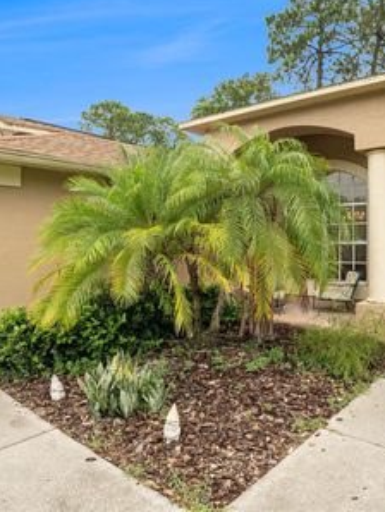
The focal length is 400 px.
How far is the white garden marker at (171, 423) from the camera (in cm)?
340.0
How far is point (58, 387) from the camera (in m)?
4.398
